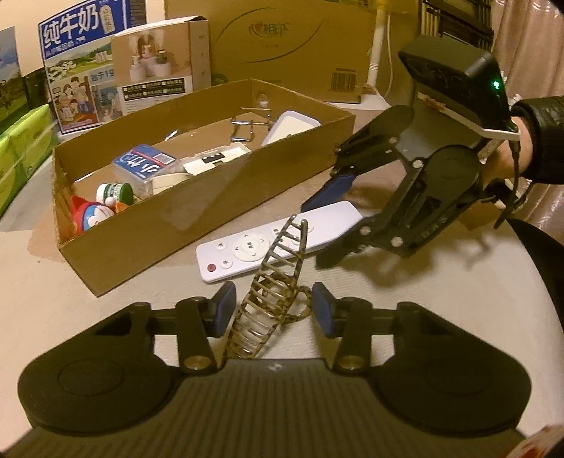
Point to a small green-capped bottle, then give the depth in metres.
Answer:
(115, 192), 0.228 metres

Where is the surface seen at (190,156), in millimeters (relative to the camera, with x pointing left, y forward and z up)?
(106, 311, 83)

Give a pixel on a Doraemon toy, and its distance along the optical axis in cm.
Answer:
[93,218], 15.9 cm

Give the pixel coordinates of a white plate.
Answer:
(217, 159)

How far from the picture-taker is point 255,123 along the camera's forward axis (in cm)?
40.3

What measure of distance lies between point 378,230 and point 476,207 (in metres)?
0.237

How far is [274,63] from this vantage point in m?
0.444

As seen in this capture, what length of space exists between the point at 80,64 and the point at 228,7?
0.991 feet

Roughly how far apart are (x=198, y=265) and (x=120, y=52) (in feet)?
1.137

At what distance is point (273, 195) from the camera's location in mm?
268

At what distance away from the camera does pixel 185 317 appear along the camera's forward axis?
0.278ft

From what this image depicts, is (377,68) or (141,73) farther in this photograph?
(377,68)

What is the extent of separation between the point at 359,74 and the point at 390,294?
18.40 inches

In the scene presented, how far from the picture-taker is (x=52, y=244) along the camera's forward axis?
210mm

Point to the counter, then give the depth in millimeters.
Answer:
[71,310], 163 millimeters

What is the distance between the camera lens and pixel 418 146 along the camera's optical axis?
0.573 ft

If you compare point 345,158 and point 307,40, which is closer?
point 345,158

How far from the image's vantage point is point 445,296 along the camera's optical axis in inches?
7.50

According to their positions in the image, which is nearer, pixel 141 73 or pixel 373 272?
pixel 373 272

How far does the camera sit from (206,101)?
1.214 ft

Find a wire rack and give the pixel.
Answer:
[252,122]

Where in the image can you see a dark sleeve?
(545, 137)

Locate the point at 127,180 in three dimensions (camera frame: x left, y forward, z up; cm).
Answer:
(16.5, 26.0, 4.8)
